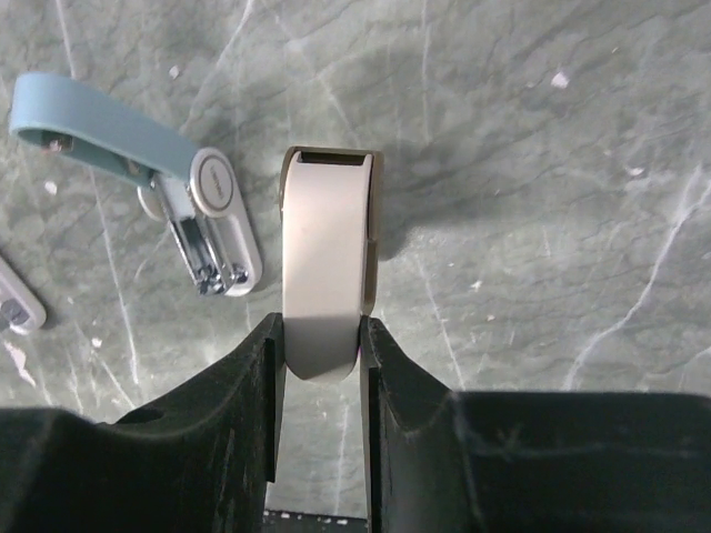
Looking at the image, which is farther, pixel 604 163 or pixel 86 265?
pixel 86 265

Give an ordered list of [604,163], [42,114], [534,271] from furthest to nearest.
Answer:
1. [534,271]
2. [604,163]
3. [42,114]

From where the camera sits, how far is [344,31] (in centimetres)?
15.4

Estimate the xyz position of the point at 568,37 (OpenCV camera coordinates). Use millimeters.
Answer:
(61, -65, 137)

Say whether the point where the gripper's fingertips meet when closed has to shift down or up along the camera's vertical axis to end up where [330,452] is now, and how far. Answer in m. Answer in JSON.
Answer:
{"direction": "down", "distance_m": 0.082}

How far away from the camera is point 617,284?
0.549 ft

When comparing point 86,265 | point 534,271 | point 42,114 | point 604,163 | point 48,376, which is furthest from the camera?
point 48,376

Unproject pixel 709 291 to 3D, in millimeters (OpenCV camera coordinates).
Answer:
(116, 8, 159)

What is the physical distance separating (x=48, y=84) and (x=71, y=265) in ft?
0.49

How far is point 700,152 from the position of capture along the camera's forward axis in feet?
0.46

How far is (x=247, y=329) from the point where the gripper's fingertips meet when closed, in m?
0.09

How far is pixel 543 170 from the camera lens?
0.513ft

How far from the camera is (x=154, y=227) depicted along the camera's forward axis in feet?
0.72

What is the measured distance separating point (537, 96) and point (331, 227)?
77mm

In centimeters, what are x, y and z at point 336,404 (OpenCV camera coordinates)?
(-1.0, 6.8, 23.9)

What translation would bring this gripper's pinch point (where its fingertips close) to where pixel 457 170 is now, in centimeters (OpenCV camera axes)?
(4.3, -5.1, 1.6)

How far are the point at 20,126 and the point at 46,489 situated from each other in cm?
12.1

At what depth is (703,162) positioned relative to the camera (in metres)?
0.14

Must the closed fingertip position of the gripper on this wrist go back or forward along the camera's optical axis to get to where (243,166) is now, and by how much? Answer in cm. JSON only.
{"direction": "forward", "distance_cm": 4.0}

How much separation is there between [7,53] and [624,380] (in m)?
0.28

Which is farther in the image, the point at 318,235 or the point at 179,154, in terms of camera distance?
the point at 179,154

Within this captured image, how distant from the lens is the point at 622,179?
151 mm

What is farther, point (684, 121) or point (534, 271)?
point (534, 271)

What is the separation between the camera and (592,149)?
0.15 m

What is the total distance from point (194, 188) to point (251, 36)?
2.20 inches

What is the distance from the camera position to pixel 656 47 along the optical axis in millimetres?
132

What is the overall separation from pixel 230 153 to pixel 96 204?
0.269 feet
